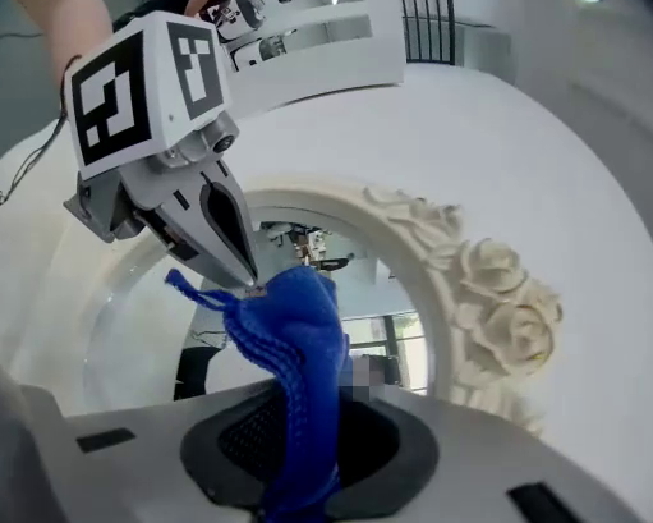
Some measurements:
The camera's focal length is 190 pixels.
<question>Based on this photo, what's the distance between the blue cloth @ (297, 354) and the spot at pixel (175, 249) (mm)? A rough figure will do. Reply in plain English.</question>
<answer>About 105 millimetres apart.</answer>
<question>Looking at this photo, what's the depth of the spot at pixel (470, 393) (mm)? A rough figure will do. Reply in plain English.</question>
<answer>Around 84 millimetres.</answer>
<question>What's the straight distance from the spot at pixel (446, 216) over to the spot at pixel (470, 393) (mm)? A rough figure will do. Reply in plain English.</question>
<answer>About 132 millimetres.</answer>
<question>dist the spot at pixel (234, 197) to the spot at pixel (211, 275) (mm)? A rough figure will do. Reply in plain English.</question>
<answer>I'd say 69 millimetres.</answer>
